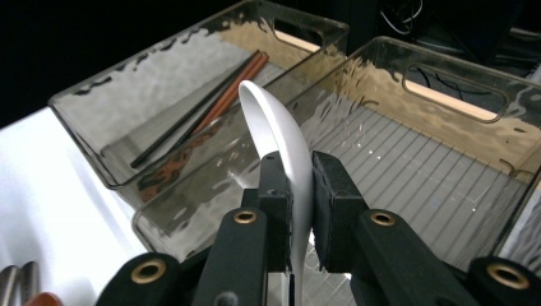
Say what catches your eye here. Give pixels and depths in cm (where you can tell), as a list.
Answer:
- clear bins (408, 158)
- white spoon (281, 137): 9.8 cm

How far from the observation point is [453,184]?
23.1 cm

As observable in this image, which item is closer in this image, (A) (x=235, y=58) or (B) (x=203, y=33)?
(B) (x=203, y=33)

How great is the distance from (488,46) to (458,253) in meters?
1.346

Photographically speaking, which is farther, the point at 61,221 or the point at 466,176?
the point at 61,221

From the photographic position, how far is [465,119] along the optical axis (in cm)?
24.3

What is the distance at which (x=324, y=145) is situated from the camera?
0.276 metres

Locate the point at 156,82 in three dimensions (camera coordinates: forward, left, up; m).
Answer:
(0.322, 0.132, 0.084)

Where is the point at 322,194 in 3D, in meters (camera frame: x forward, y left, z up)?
(0.083, -0.016, -0.012)

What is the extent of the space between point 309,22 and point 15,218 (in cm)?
36.4

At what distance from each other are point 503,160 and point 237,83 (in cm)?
28.1

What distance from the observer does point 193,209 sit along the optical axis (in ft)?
0.645

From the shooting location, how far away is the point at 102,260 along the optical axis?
0.230 m

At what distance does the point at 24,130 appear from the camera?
0.360 meters

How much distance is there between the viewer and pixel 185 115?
1.070 feet

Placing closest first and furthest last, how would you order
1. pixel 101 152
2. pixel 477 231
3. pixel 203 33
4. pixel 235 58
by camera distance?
pixel 477 231 → pixel 101 152 → pixel 203 33 → pixel 235 58

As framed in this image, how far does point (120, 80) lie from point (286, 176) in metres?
0.277

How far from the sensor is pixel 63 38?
0.412 metres
